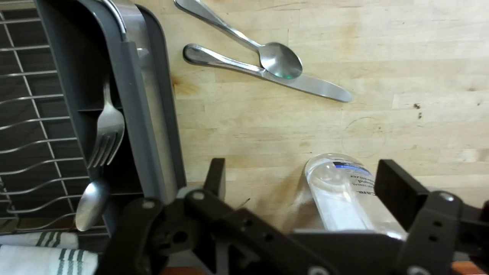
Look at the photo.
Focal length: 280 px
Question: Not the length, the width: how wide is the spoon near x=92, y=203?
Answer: about 2.6 centimetres

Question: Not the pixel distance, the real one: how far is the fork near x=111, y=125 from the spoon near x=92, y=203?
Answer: about 8.5 centimetres

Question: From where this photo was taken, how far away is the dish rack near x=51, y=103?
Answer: about 37.6 centimetres

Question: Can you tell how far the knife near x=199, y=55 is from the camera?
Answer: about 39.0 centimetres

